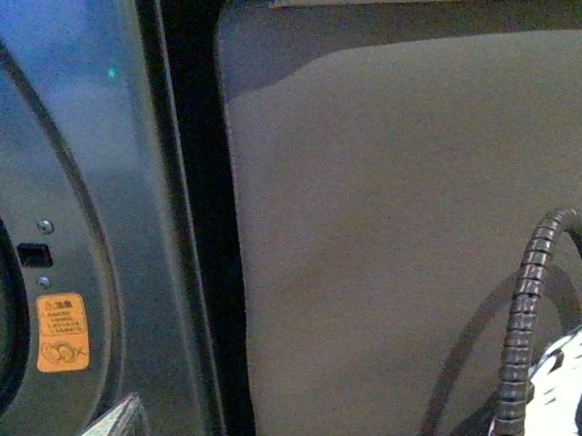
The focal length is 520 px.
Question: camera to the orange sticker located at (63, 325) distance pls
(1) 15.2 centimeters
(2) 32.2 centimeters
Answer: 2

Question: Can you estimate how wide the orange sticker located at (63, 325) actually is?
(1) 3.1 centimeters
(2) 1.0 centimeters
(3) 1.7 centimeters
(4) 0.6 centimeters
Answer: 1

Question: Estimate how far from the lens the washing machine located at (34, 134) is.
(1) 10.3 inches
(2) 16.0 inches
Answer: 1

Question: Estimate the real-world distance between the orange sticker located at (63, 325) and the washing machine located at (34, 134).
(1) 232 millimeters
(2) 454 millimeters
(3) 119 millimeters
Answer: 3

